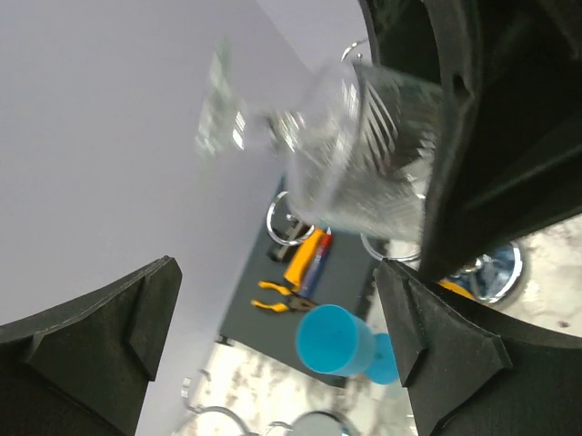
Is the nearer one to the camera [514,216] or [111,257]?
[514,216]

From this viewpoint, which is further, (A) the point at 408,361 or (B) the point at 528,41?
(A) the point at 408,361

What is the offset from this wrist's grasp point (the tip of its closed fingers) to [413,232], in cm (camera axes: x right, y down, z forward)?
(5.5, -1.5, -0.4)

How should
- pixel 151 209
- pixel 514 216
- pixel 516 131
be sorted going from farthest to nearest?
pixel 151 209 > pixel 514 216 > pixel 516 131

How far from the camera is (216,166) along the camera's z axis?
73.7cm

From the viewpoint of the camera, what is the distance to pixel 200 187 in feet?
2.338

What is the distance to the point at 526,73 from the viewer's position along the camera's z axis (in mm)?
93

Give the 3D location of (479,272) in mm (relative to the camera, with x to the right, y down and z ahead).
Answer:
(267, 73, 509)

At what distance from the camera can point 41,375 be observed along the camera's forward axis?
70mm

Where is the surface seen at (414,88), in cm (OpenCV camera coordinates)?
(4.3, -4.8, 12.6)

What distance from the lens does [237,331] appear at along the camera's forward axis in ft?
2.272

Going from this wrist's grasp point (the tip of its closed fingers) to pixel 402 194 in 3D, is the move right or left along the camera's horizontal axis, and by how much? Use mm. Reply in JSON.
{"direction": "right", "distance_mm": 46}

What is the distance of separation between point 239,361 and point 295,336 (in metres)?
0.177

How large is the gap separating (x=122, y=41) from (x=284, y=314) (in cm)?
54.1

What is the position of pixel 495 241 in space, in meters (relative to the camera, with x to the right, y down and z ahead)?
(0.075, 0.007, 0.132)

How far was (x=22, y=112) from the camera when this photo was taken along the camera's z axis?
501mm

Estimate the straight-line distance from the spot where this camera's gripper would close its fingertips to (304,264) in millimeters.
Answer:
500

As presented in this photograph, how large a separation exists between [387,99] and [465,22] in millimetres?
42

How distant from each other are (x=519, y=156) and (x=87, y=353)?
13.5 cm

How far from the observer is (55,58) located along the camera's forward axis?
52.3 cm

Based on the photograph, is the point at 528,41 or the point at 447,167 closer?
the point at 528,41

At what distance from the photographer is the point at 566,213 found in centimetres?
11.6

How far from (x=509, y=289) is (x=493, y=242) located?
1.377ft

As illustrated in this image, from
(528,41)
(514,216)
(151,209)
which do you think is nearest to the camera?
(528,41)

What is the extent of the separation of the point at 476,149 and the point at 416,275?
0.145ft

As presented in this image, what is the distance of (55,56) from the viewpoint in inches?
20.59

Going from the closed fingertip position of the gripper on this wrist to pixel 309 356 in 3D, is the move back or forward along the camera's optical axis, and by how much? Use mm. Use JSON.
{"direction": "forward", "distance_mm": 301}
